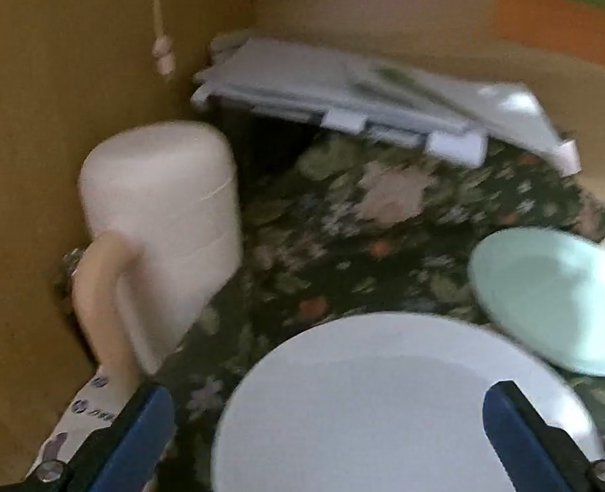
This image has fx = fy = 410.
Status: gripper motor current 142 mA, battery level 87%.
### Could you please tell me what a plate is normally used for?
A plate is normally used for holding or serving food.

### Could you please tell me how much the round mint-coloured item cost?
Sorry, the photo can't tell me its price.

### The mint plate located at <568, 299> — depth in cm?
29.2cm

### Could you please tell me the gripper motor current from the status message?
The gripper motor current is 142 mA.

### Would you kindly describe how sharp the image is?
The image is rather soft and slightly blurry, with little fine detail.

